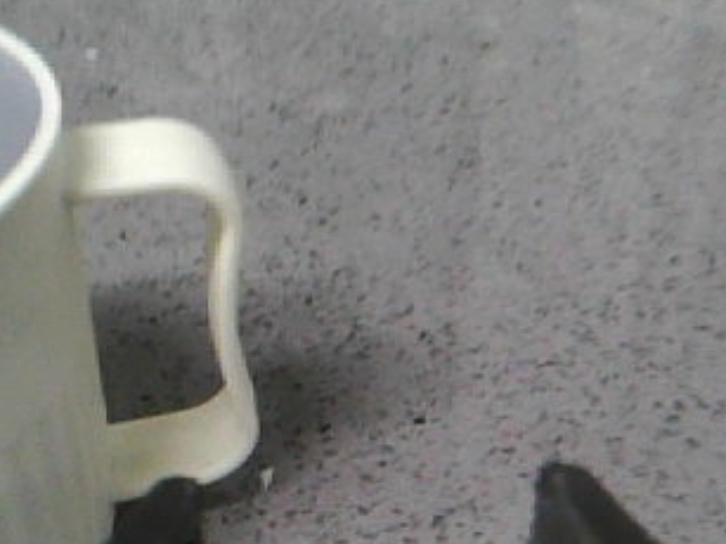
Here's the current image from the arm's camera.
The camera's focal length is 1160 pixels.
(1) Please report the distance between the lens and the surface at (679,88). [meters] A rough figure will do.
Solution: approximately 0.36 meters
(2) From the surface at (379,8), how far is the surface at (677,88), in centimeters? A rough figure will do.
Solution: approximately 10 centimeters
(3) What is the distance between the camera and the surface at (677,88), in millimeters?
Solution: approximately 356 millimeters
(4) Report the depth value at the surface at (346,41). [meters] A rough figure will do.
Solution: approximately 0.38 meters
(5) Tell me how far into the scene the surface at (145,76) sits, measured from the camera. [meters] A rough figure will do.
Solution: approximately 0.36 meters
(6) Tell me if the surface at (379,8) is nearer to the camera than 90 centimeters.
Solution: yes
